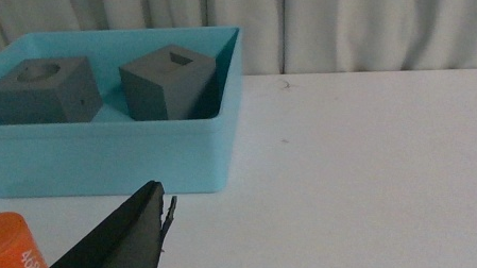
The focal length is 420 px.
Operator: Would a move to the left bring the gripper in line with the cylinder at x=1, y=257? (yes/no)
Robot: Yes.
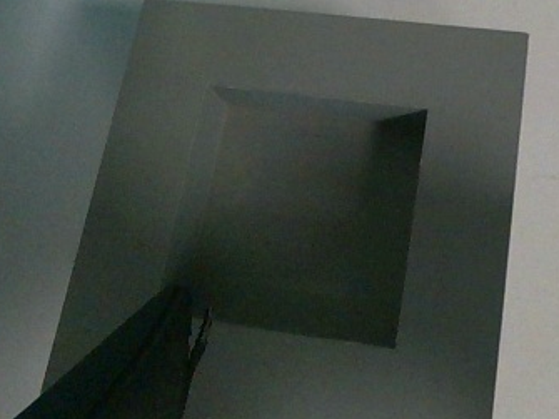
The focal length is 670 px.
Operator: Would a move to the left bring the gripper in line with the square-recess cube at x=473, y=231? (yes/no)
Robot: No.
